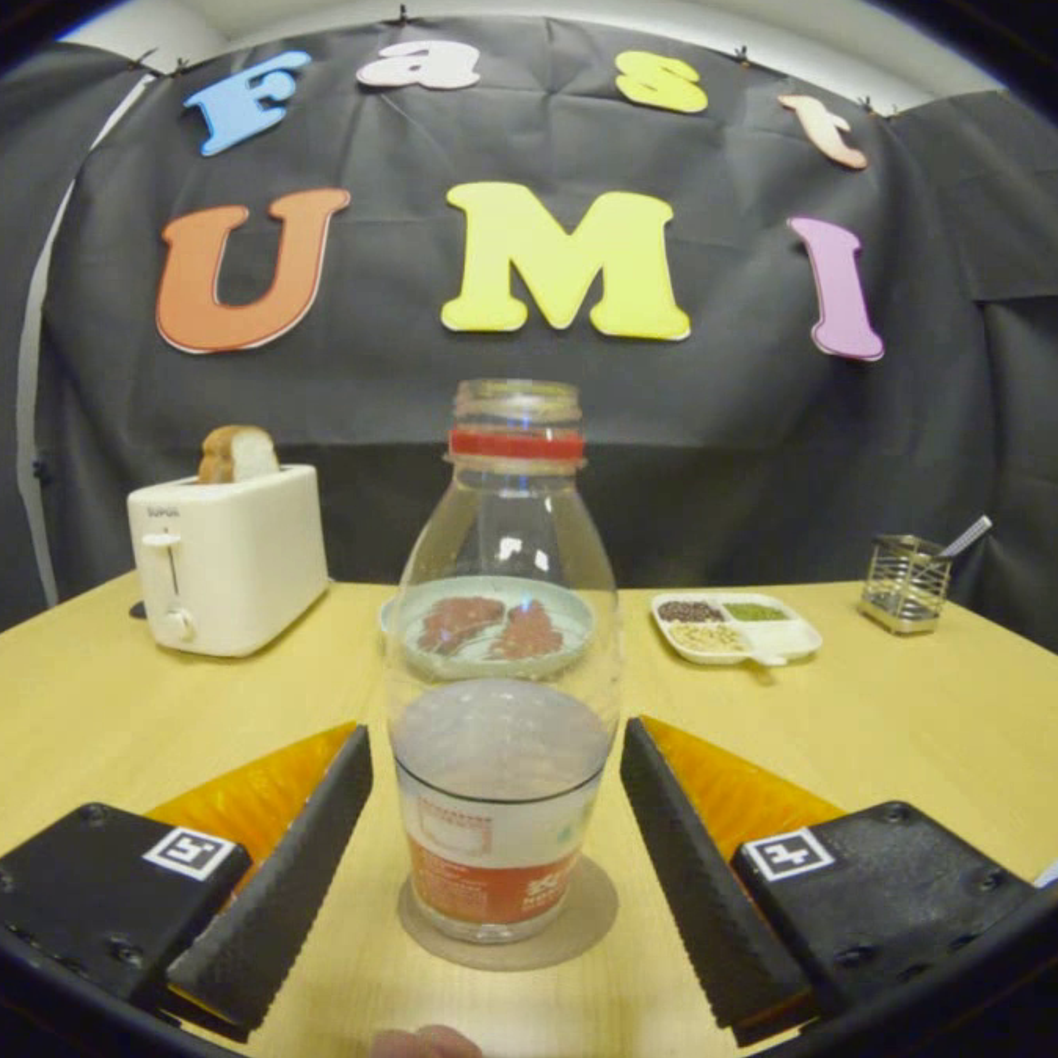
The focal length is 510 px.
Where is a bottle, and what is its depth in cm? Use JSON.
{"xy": [506, 609], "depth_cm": 11.0}
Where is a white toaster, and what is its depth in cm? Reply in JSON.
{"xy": [226, 536], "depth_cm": 37.0}
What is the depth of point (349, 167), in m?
0.568
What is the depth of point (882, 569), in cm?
49.8
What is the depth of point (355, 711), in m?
0.347
